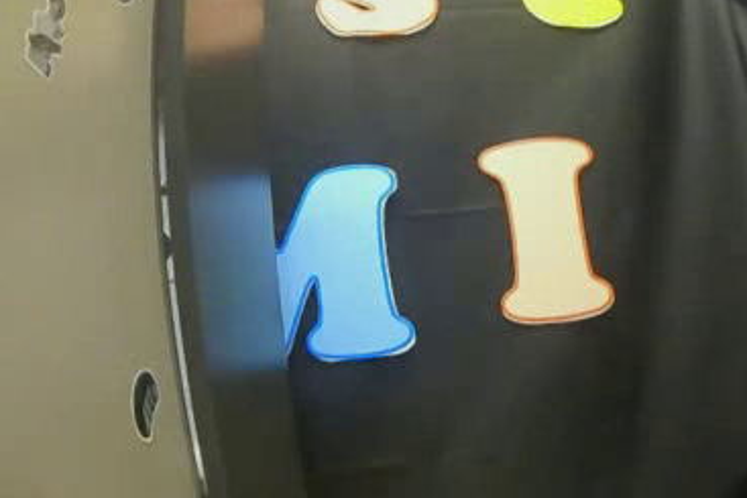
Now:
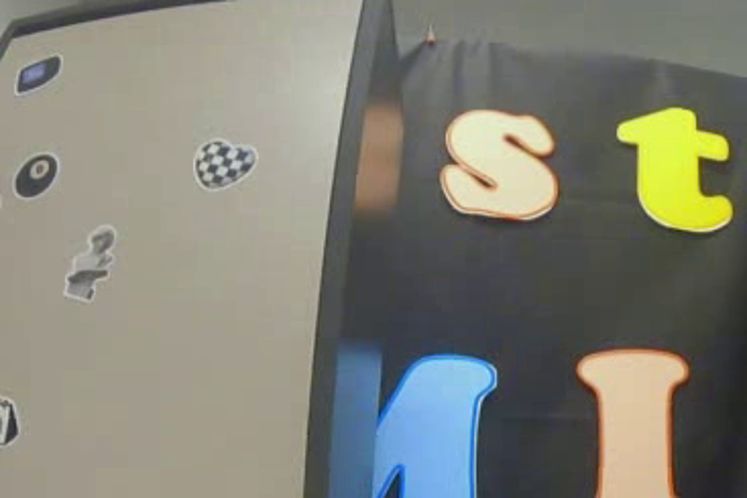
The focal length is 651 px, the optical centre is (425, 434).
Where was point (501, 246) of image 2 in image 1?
[386, 61]
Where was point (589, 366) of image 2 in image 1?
[489, 158]
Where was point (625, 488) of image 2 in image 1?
[543, 272]
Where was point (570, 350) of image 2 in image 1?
[469, 145]
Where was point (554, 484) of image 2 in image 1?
[469, 274]
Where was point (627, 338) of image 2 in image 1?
[527, 129]
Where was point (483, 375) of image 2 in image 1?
[383, 179]
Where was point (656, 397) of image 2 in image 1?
[562, 181]
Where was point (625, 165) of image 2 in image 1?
out of view
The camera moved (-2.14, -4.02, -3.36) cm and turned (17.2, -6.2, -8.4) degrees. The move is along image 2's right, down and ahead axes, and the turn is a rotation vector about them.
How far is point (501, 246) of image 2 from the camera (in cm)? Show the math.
In image 1: (386, 61)
Lens distortion: too large to triangulate
Depth ≈ 91.3 cm
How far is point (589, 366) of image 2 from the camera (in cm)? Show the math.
In image 1: (489, 158)
Lens distortion: too large to triangulate
Depth ≈ 89.6 cm
